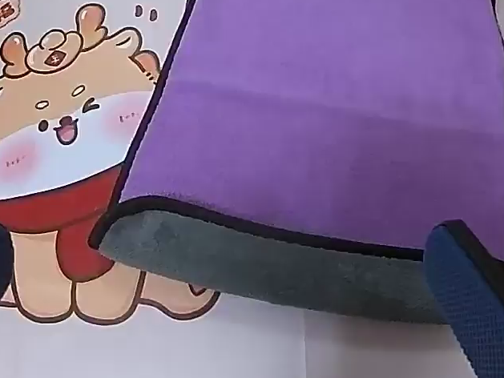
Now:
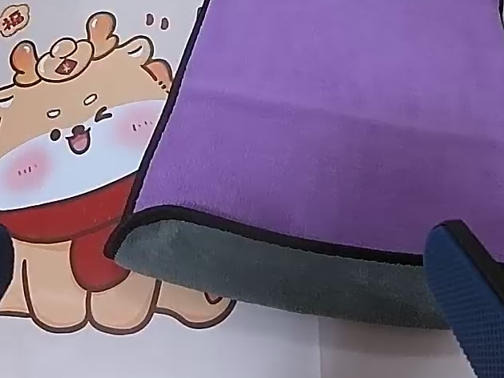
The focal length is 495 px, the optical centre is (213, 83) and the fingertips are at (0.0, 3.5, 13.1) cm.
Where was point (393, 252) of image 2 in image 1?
[382, 246]
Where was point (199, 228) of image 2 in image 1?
[184, 219]
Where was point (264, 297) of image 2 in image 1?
[250, 289]
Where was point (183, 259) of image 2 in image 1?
[168, 250]
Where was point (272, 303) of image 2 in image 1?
[257, 296]
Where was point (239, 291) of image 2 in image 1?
[225, 283]
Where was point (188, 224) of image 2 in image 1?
[173, 215]
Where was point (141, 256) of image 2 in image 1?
[126, 247]
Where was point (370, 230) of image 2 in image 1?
[360, 223]
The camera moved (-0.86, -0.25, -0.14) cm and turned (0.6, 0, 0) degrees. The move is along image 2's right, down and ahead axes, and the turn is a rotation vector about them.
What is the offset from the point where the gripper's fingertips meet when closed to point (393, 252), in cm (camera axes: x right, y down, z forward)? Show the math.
Same point in image 1: (382, 246)
Lens distortion: too large to triangulate
Depth by eye ≈ 29.1 cm
Right of the camera ≈ 11.6 cm
Down from the camera ≈ 10.9 cm
Offset = (right, down, depth) − fingertips = (11.6, 10.9, 29.1) − (0.0, 3.5, 13.1) = (11.6, 7.4, 16.0) cm
Would the fingertips close on that exact spot? no
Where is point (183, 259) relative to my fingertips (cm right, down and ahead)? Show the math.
Same point in image 1: (168, 250)
Lens distortion: small
Corrected for the turn = (168, 250) rotated by (-0.6, 0, 0) degrees = (168, 256)
Parallax in x = 168 − 183 = -15 px
Pixels from centre = 168 − 213 = -45 px
Depth = (focal length × move right − pixels from centre × move ahead) ÷ parallax = (495 × (-0.86) − (-45) × (-0.14)) ÷ (-15) = (-425.7 − 6.3) ÷ (-15) = -432 ÷ (-15) = 28.8 cm
Right of the camera ≈ -1.8 cm
Down from the camera ≈ 10.7 cm
Offset = (right, down, depth) − fingertips = (-1.8, 10.7, 28.8) − (0.0, 3.5, 13.1) = (-1.8, 7.2, 15.7) cm
Would the fingertips close on that exact spot? no
